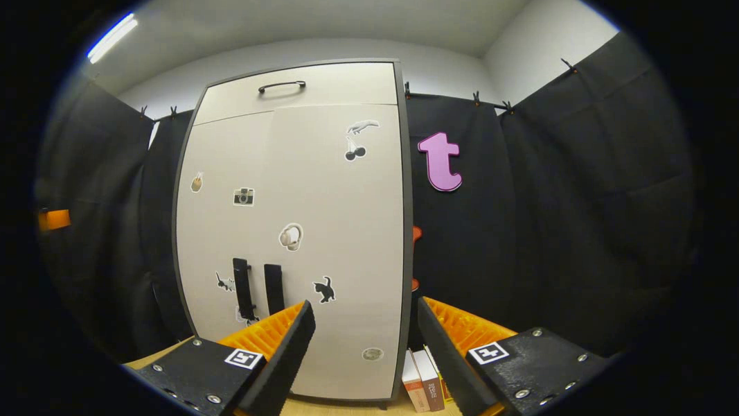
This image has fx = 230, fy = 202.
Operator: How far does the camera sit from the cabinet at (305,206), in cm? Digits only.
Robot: 38.1
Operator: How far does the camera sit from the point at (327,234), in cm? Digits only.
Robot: 37.8
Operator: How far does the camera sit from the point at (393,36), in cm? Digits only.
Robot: 155.7
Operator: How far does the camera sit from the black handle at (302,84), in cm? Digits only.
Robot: 46.2
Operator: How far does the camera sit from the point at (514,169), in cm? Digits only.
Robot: 88.3
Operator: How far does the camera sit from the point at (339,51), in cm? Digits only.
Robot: 153.1
